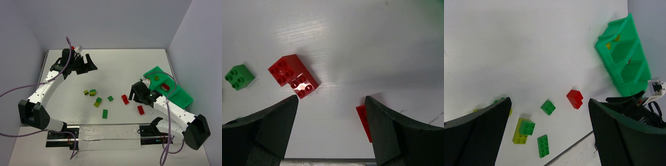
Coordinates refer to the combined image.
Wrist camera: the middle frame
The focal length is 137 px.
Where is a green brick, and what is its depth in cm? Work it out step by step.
Pixel: (239, 76)
Edges: (231, 84), (248, 69)
Size in pixels = √((248 − 231)² + (84 − 69)²) = 23 px
Actual size ≈ 3.7 cm
Depth = focal length × actual size ÷ size in pixels = 137 × 3.7 ÷ 23 = 22.0 cm
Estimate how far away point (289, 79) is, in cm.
18.5
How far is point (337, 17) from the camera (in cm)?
18.6
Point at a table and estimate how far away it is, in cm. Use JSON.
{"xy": [360, 34], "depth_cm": 18.7}
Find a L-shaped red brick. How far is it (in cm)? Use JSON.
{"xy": [293, 76], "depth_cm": 18.4}
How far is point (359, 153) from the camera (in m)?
0.24
